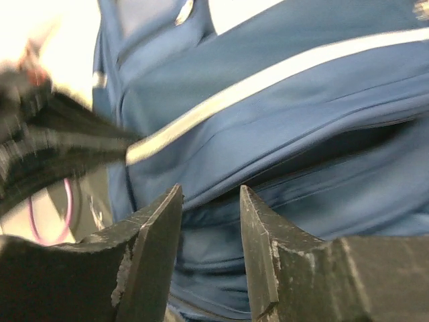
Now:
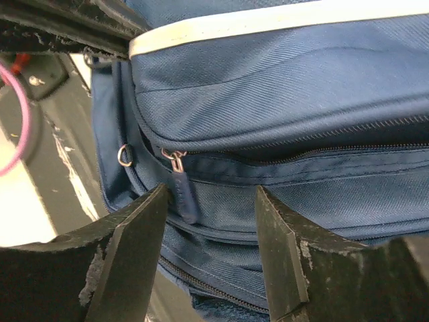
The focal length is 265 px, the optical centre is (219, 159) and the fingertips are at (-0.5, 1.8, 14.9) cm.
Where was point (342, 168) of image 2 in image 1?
[287, 194]
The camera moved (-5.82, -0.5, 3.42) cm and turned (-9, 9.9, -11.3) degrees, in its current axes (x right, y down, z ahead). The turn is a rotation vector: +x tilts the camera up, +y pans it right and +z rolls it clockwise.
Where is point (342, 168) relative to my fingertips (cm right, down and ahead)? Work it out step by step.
Same point in image 1: (287, 194)
Lens distortion: small
With the camera's turn undone = (287, 194) rotated by (9, -9.9, 11.3) degrees = (236, 160)
Disparity in x = 236 - 342 = -106 px
Pixels from centre = 236 - 219 = 17 px
Depth = (focal length · move right - pixels from centre · move ahead) / disparity = (265 · (-5.82) - 17 · 3.42) / (-106) = (-1542.3 - 58.14) / (-106) = -1600.44 / (-106) = 15.1 cm
Right of the camera = (x - centre x) · depth / focal length = (342 - 219) · 15.1 / 265 = 7.0 cm
Down from the camera = (y - centre y) · depth / focal length = (168 - 159) · 15.1 / 265 = 0.5 cm
Offset = (right, down, depth) - fingertips = (7.0, 0.5, 15.1) - (-0.5, 1.8, 14.9) = (7.5, -1.3, 0.2) cm
Between the fingers? no
